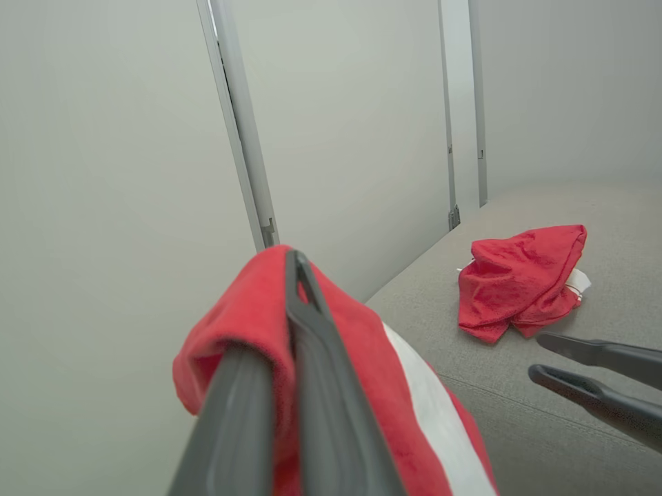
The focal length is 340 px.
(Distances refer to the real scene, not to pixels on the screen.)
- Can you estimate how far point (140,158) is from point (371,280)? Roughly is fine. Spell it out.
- Seventy-seven centimetres
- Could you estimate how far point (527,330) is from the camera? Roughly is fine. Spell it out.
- Forty-six centimetres
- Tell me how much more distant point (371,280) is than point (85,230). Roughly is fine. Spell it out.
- Sixty-five centimetres
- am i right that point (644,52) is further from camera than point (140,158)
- Yes
